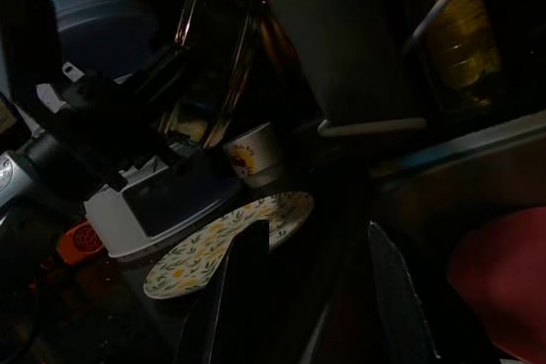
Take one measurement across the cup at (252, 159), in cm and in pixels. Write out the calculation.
True size ~ 7.4 cm
Endpoints: (234, 169), (279, 147)
Size in pixels = sqrt((279 - 234)**2 + (169 - 147)**2) = 50 px
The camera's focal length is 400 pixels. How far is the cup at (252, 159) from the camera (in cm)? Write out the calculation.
Depth = focal length * true size / size in pixels = 400 * 7.4 / 50 = 59.2 cm
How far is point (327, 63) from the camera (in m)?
0.445
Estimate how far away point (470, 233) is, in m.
0.396
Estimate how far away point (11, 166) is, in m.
0.231
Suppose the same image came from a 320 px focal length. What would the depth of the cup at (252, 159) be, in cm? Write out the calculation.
Depth = focal length * true size / size in pixels = 320 * 7.4 / 50 = 47.4 cm
